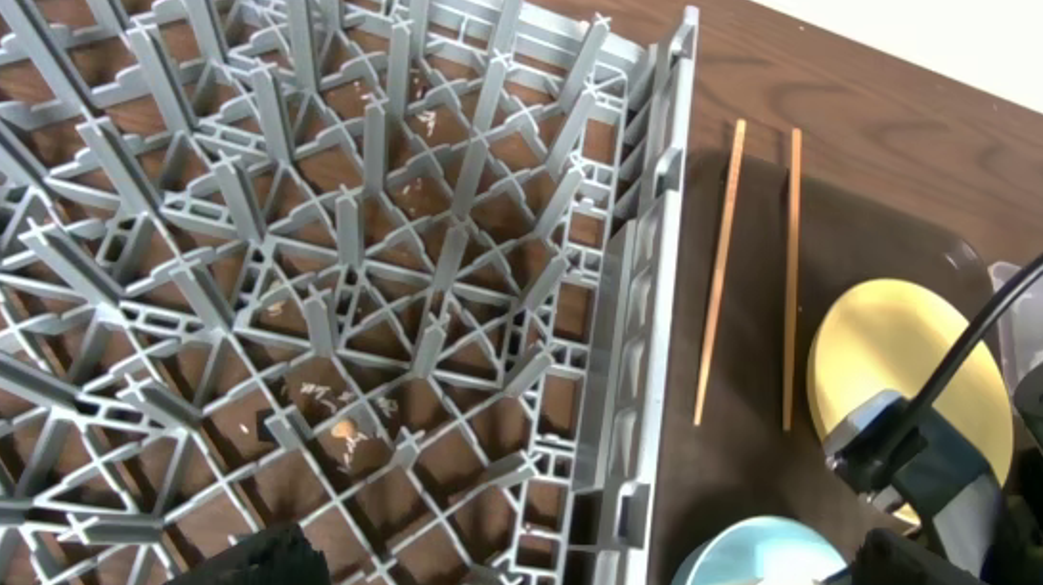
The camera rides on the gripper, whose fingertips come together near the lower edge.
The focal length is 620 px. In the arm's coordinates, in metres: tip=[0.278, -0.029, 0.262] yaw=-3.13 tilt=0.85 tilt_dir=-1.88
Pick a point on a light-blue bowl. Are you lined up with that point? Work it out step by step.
Light-blue bowl: pixel (768, 549)
Where the gripper would land if lowered vertically: (415, 557)
Error right in the image ≈ 0.196 m
Error up in the image ≈ 0.007 m
Image right, in the arm's axes = (cos(yaw), sin(yaw)) = (cos(-3.13), sin(-3.13)) = (-1.000, -0.012)
Image up, in the arm's axes = (-sin(yaw), cos(yaw)) = (0.012, -1.000)
Move = error right * image right + error up * image up = 0.196 * (-1.000, -0.012) + 0.007 * (0.012, -1.000) = (-0.196, -0.009) m
Target = tip + move = (0.278, -0.029) + (-0.196, -0.009) = (0.082, -0.038) m
Length of the move = sqrt((-0.196)^2 + (-0.009)^2) = 0.196 m
Lined up (within 0.02 m)? 0.196 >= 0.02, so no
